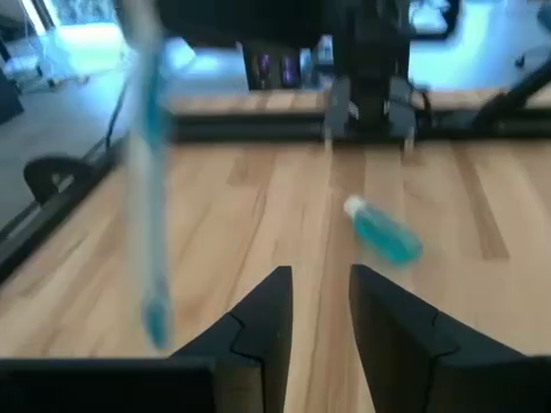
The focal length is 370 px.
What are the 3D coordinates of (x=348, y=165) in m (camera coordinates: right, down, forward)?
(0.094, -0.052, 0.476)

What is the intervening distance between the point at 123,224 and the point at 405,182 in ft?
1.097

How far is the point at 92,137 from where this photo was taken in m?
2.630

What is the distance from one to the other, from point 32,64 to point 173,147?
13.169 ft

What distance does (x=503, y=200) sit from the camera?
38.6 cm

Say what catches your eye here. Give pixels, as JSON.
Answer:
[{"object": "brush", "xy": [148, 172]}]

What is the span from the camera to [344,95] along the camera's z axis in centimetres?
55.8

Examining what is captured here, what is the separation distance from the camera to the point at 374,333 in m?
0.083

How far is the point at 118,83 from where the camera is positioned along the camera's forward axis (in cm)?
341.6

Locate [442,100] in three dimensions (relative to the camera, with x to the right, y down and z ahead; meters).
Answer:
(0.259, -0.164, 0.565)

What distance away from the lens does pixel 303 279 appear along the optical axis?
13.38 inches

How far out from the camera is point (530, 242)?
13.23 inches

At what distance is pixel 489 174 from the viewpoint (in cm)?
42.3

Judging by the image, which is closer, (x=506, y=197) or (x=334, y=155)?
(x=506, y=197)

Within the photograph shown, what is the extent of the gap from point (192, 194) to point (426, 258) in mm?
284

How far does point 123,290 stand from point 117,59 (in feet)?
13.098

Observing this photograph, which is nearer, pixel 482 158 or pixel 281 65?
pixel 482 158

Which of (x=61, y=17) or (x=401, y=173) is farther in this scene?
(x=61, y=17)
